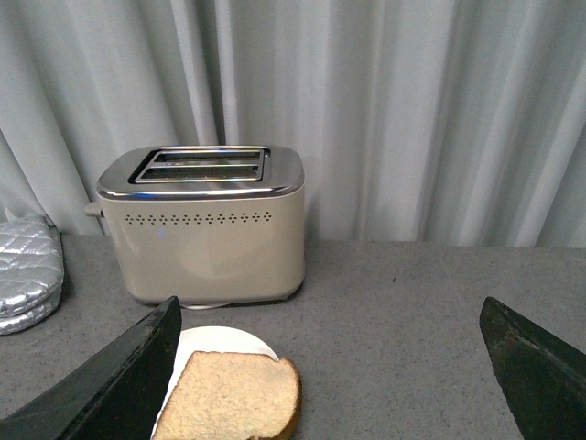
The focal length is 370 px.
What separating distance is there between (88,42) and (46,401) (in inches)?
22.32

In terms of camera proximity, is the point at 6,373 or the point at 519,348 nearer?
the point at 519,348

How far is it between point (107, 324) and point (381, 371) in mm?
353

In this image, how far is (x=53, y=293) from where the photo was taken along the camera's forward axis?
0.489 meters

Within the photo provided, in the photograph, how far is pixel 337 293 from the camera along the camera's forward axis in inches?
20.63

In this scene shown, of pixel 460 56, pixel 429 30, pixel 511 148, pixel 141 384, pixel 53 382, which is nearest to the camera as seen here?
pixel 141 384

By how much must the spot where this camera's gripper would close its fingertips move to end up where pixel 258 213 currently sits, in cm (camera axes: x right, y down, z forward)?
(-4.8, -3.6, 32.0)

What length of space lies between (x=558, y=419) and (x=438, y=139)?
1.805 ft

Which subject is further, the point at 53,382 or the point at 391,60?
the point at 391,60

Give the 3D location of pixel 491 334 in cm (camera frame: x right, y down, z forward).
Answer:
(5.2, 2.9, 9.4)

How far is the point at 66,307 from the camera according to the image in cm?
50.4

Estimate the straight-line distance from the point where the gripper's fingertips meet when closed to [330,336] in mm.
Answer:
376

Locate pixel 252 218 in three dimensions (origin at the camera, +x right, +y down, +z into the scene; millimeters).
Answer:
(-48, -7, 423)

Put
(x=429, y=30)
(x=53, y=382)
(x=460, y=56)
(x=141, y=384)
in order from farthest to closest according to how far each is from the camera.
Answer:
1. (x=460, y=56)
2. (x=429, y=30)
3. (x=53, y=382)
4. (x=141, y=384)

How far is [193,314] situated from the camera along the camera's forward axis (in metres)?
0.493

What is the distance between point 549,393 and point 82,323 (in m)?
0.531

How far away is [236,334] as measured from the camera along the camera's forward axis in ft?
1.445

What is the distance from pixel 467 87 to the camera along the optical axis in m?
0.549

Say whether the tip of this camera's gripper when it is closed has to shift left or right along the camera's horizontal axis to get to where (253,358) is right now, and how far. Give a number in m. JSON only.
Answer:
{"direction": "left", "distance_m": 0.052}

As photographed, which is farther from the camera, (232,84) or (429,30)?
(232,84)

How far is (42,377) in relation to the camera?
410mm

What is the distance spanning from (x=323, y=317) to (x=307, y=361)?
73mm

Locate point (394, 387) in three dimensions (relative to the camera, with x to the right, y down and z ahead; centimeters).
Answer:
(10.9, 17.7, 39.4)

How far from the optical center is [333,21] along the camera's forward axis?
486mm

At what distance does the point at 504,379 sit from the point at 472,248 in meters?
0.590

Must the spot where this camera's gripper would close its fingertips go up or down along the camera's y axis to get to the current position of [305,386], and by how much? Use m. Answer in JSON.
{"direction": "down", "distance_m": 0.155}

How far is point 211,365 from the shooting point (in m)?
0.403
